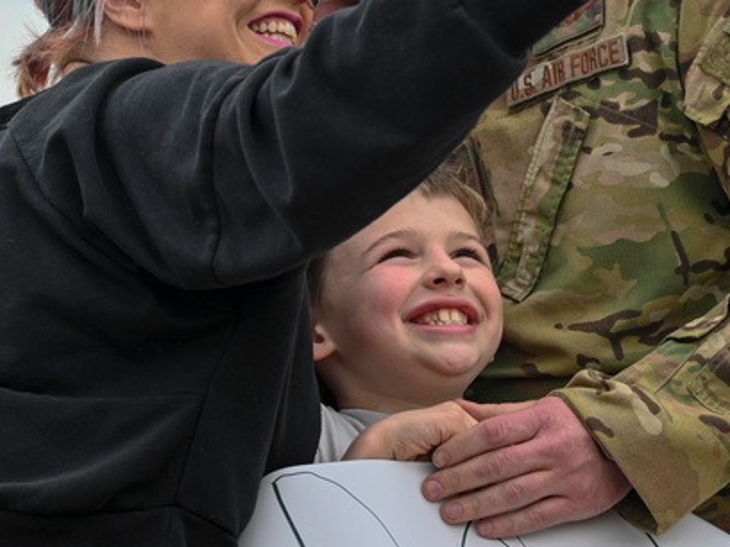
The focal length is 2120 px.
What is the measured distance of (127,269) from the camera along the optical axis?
7.74 feet

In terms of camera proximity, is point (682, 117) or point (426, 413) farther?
point (682, 117)

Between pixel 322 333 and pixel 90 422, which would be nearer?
pixel 90 422

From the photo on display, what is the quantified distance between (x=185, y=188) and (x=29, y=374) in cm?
32

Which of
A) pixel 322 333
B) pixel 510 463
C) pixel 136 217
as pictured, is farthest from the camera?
pixel 322 333

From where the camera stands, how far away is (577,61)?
12.1 ft

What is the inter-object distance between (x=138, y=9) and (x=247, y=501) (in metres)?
0.66

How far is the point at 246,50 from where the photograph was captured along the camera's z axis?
109 inches

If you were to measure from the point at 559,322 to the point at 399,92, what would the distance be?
1.54m

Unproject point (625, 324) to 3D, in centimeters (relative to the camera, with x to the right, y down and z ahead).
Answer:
(44, 9, 356)

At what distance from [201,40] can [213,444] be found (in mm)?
570

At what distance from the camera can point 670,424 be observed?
9.68ft

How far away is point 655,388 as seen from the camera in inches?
120

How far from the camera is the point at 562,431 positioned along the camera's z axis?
2.84m

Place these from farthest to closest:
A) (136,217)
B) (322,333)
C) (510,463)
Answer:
(322,333) → (510,463) → (136,217)

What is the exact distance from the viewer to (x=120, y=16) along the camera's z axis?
2735 millimetres

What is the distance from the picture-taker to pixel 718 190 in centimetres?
356

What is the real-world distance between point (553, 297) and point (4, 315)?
1.40 m

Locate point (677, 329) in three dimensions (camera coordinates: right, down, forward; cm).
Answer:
(50, 9, 340)

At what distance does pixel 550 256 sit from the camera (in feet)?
12.0

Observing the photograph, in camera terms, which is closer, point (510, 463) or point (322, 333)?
point (510, 463)

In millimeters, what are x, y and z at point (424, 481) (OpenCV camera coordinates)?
(78, 269, 2752)

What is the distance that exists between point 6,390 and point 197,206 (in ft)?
1.11
